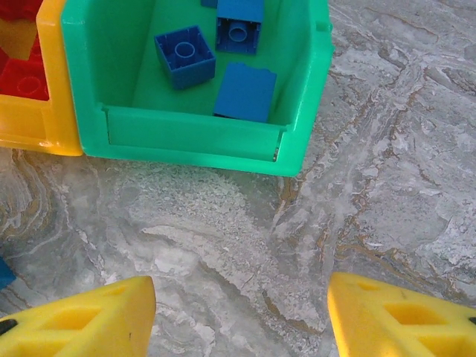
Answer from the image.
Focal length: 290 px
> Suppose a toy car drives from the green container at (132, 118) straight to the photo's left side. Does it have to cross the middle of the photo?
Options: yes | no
no
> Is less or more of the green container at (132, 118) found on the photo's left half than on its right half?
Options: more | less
more
